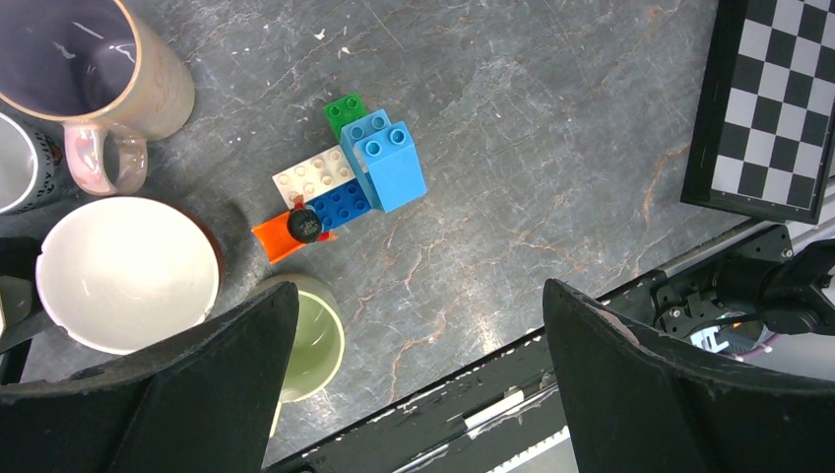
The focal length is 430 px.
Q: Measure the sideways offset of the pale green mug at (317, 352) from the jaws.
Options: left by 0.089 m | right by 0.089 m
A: left by 0.089 m
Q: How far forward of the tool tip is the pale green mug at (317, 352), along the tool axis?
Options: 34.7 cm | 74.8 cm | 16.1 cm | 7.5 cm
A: 7.5 cm
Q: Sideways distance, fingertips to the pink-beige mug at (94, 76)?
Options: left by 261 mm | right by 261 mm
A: left by 261 mm
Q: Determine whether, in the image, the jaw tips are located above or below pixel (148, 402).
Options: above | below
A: above
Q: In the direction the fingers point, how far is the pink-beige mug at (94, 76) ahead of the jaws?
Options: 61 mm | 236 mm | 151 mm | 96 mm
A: 236 mm
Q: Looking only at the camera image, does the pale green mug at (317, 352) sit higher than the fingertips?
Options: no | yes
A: no
